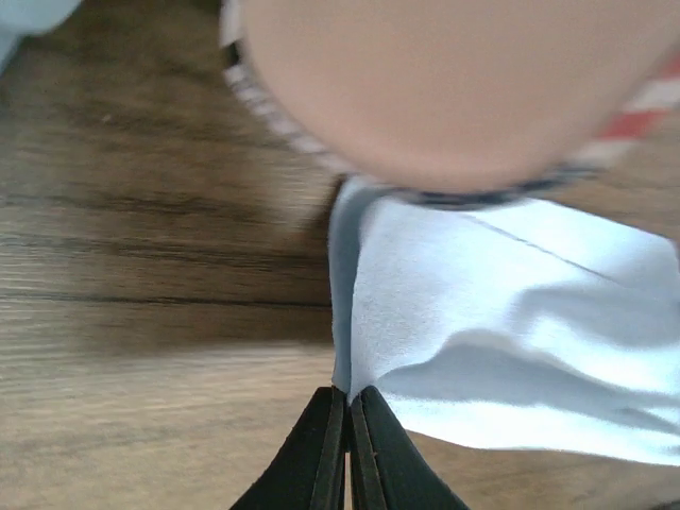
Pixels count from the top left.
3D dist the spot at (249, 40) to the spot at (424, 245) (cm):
6.2
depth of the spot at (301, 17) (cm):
5.8
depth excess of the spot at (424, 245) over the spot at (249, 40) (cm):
4.5
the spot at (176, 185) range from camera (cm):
7.8
